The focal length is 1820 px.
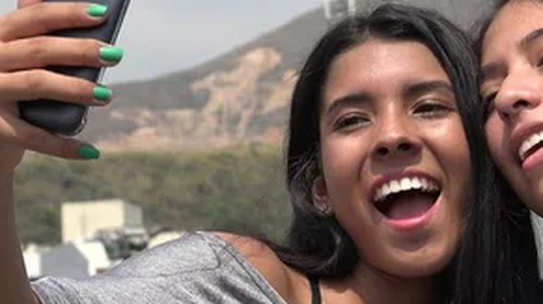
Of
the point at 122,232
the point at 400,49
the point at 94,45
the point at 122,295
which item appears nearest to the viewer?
the point at 94,45

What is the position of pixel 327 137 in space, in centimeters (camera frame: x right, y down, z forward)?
(12, -3, 390)

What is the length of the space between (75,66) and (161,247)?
0.91 m

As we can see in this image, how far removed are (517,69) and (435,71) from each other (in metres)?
0.27

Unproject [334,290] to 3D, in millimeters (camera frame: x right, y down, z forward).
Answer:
(134, 292, 3845)

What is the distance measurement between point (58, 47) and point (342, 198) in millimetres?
1268

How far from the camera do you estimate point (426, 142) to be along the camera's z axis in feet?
12.4

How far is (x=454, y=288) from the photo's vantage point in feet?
12.7

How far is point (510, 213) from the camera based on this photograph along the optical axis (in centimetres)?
384

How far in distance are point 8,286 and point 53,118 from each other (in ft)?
1.18

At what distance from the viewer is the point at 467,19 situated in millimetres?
4014

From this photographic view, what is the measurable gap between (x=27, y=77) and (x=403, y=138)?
124 centimetres

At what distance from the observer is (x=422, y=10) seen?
395 centimetres

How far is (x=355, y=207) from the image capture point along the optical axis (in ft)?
12.5

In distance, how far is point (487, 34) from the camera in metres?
3.76

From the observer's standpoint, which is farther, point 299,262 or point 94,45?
point 299,262

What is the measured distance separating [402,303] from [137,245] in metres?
57.5

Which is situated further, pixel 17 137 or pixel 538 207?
pixel 538 207

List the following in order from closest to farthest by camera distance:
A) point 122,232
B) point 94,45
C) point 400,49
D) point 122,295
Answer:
point 94,45 → point 122,295 → point 400,49 → point 122,232

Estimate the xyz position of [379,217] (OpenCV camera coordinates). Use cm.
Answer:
(23, 14, 379)

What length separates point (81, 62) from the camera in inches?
106

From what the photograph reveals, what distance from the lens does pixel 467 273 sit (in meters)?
3.82
